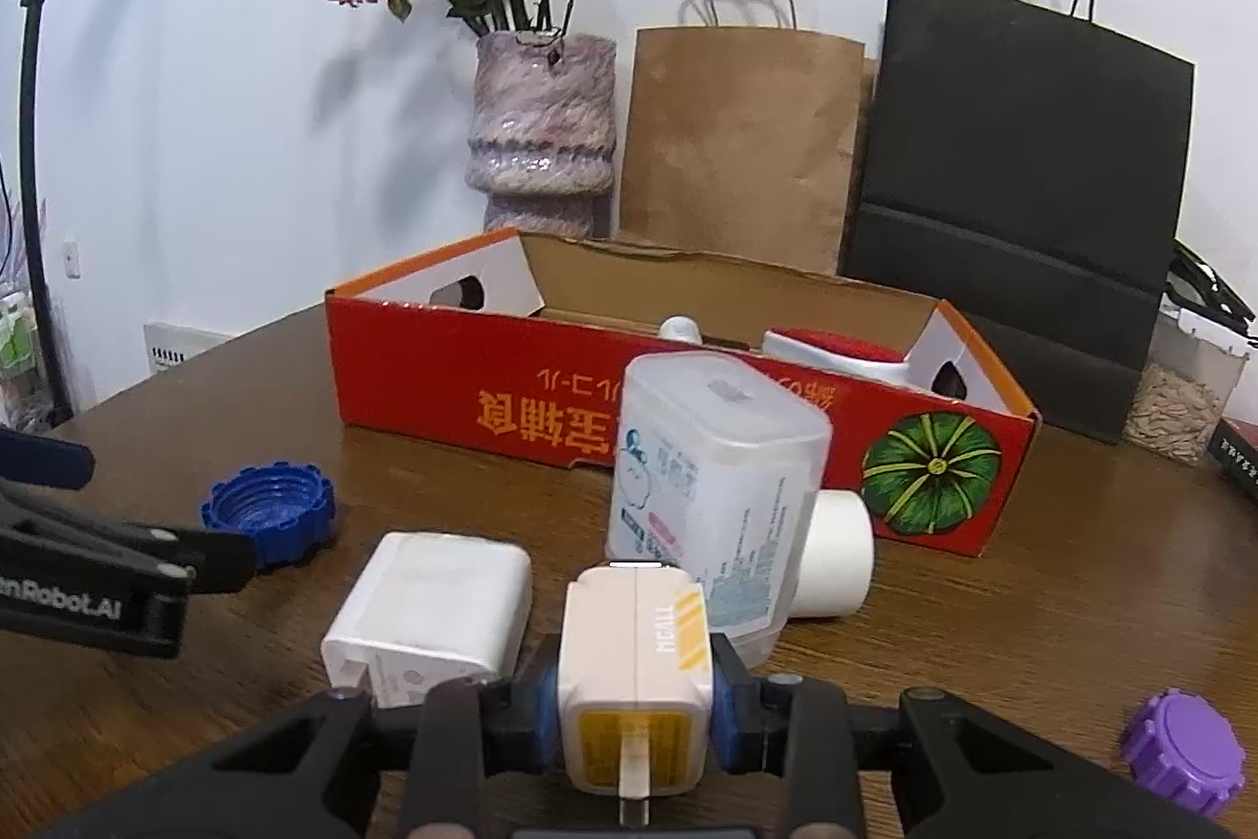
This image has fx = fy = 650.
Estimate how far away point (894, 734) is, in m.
0.085
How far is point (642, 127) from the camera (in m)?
0.513
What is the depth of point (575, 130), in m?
0.477
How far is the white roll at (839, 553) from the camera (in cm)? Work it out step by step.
Real size ~ 4.3 cm
Edges: (825, 617), (854, 491)
Apparent size = sqrt((854 - 825)**2 + (617 - 491)**2) = 129 px
Depth = focal length * real size / apparent size = 650 * 4.3 / 129 = 21.7 cm
